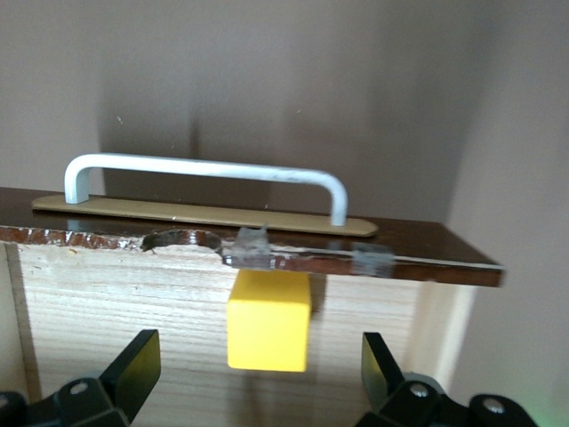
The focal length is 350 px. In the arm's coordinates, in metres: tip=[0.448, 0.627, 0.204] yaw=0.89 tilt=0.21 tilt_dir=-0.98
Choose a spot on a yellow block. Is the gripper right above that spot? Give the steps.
Yellow block: at (269, 302)
Where the gripper would land: (286, 209)
Offset right in the image ≈ -0.002 m
Offset up in the image ≈ -0.008 m
Image right, in the arm's axes = (cos(yaw), sin(yaw)) = (cos(0.89), sin(0.89)) = (0.629, 0.777)
Image up, in the arm's axes = (-sin(yaw), cos(yaw)) = (-0.777, 0.629)
Move = offset right * image right + offset up * image up = -0.002 * (0.629, 0.777) + (-0.008) * (-0.777, 0.629) = (0.005, -0.007) m
Target = tip + move = (0.448, 0.627) + (0.005, -0.007) = (0.453, 0.620) m
Distance to move = sqrt(0.005^2 + (-0.007)^2) = 0.009 m
Lined up (within 0.02 m)? 0.009 < 0.02, so yes
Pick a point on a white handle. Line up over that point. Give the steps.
White handle: at (80, 166)
Where the gripper would land: (286, 209)
Offset right in the image ≈ -0.113 m
Offset up in the image ≈ 0.073 m
Image right, in the arm's axes = (cos(yaw), sin(yaw)) = (cos(0.89), sin(0.89)) = (0.629, 0.777)
Image up, in the arm's axes = (-sin(yaw), cos(yaw)) = (-0.777, 0.629)
Move = offset right * image right + offset up * image up = -0.113 * (0.629, 0.777) + 0.073 * (-0.777, 0.629) = (-0.128, -0.042) m
Target = tip + move = (0.448, 0.627) + (-0.128, -0.042) = (0.320, 0.585) m
Distance to move = sqrt((-0.128)^2 + (-0.042)^2) = 0.135 m
Lined up before moving (within 0.02 m)? 0.135 >= 0.02, so no
